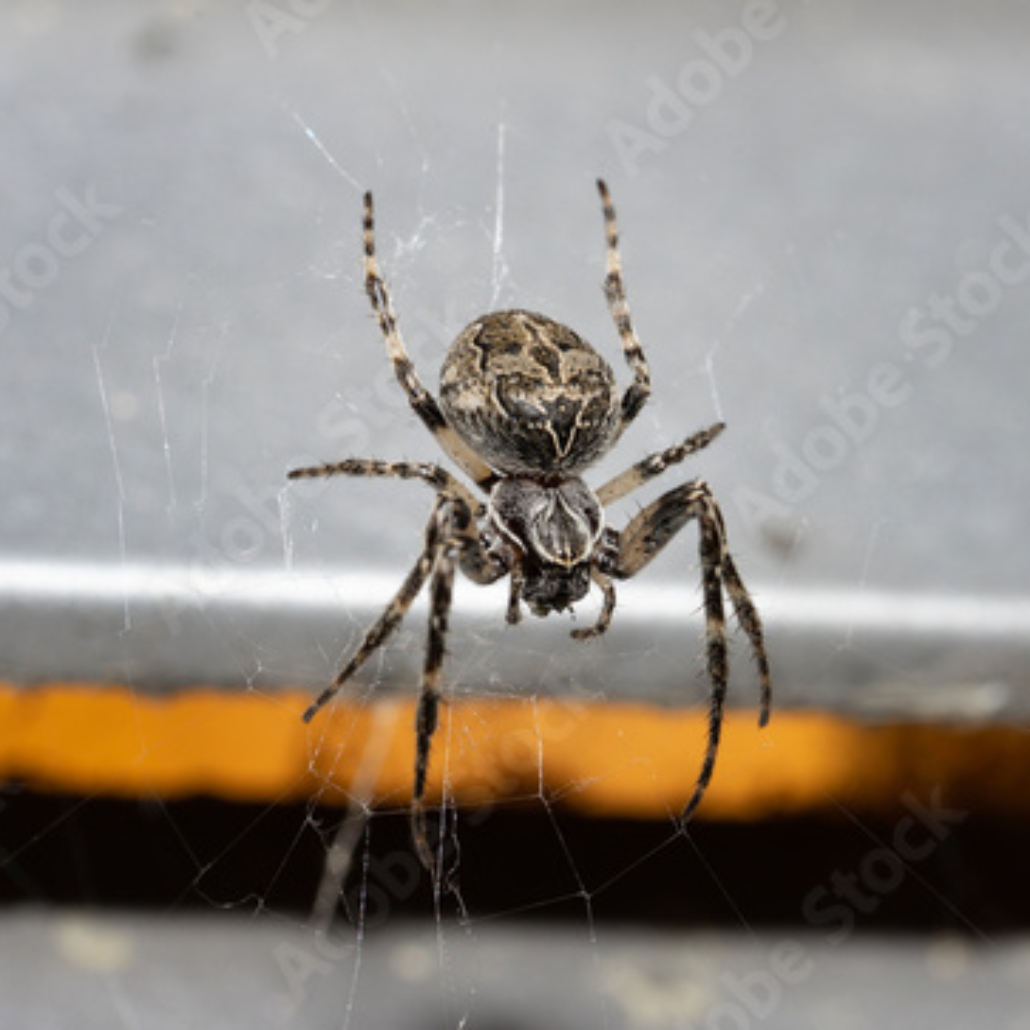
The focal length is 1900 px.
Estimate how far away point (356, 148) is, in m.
0.086
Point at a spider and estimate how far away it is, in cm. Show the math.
Location: (540, 492)
Opposite edges: (370, 197), (682, 827)
Apparent span = √((682 - 370)² + (827 - 197)²) = 703 px
True span ≈ 2.8 cm
Depth = focal length · true span / apparent span = 1900 · 2.8 / 703 = 7.6 cm
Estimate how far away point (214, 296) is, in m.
0.081
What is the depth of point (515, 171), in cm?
8.6
